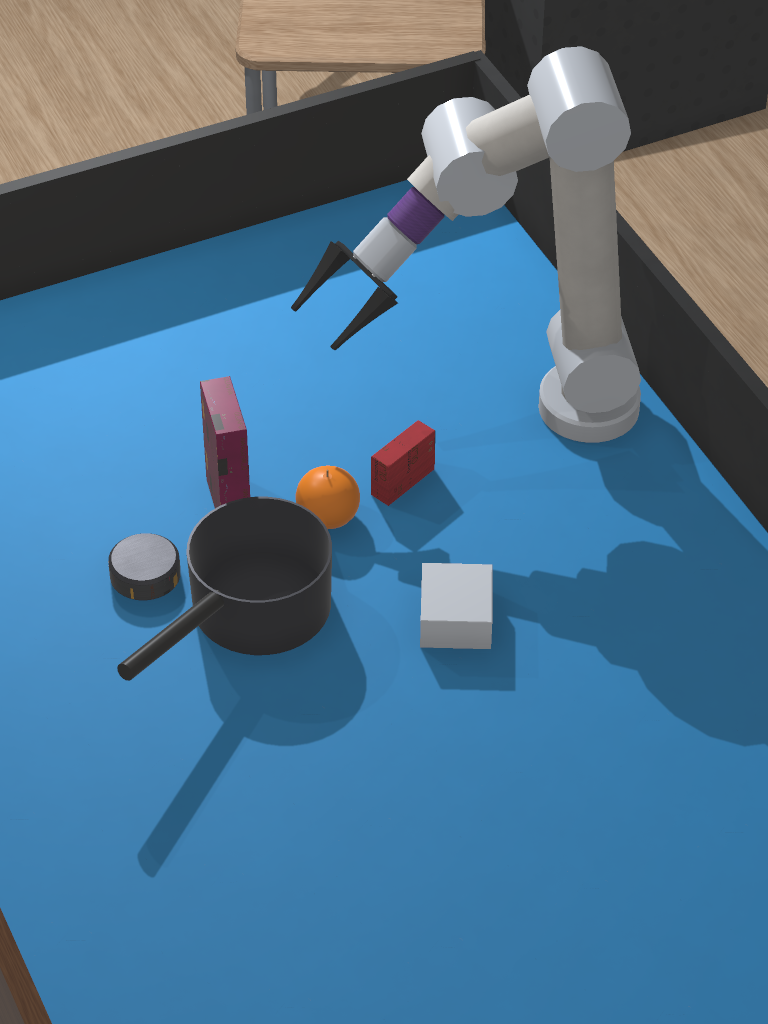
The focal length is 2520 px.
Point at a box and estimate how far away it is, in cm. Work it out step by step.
Pixel: (456, 606)
Edges: (456, 564), (456, 647)
Span in pixels = 647 - 564 = 83 px
Real span: about 10.1 cm
Distance = focal length * real span / span in pixels = 2520 * 10.1 / 83 = 306.7 cm
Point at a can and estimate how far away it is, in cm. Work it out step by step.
Pixel: (144, 566)
Edges: (109, 569), (179, 563)
Span in pixels = sqrt((179 - 109)^2 + (569 - 563)^2) = 70 px
Real span: about 8.3 cm
Distance = focal length * real span / span in pixels = 2520 * 8.3 / 70 = 298.8 cm
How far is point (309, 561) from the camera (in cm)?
303.6
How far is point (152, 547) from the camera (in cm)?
301.9
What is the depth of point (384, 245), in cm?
303.2
